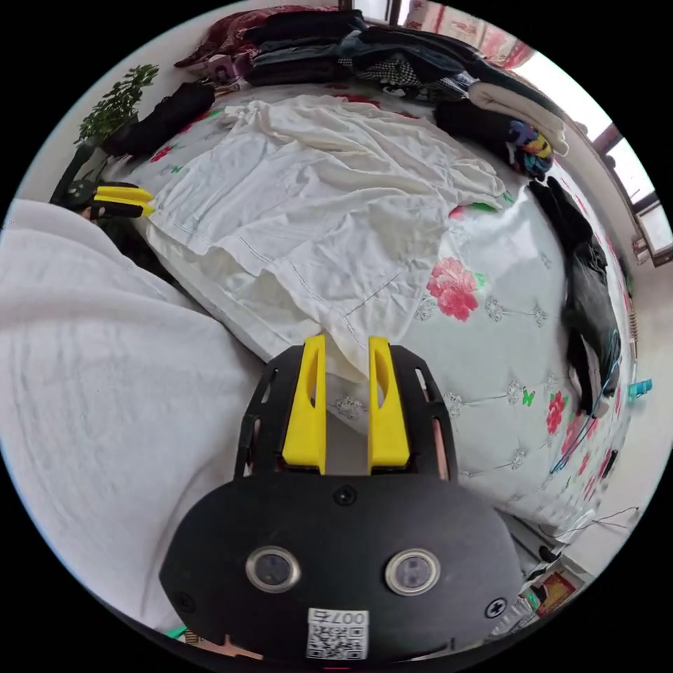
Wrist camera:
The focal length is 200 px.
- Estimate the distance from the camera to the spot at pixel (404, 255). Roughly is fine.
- 9in.
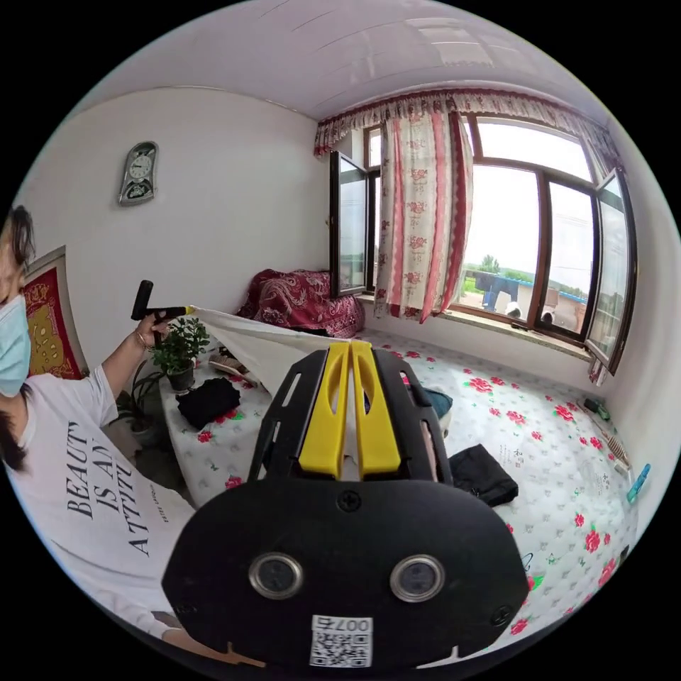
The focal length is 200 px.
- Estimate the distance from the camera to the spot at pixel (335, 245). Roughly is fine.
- 69in.
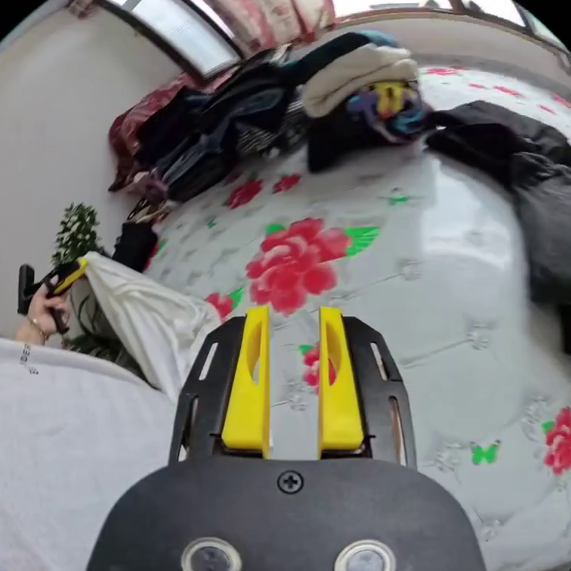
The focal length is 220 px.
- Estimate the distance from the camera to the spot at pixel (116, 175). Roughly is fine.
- 49in.
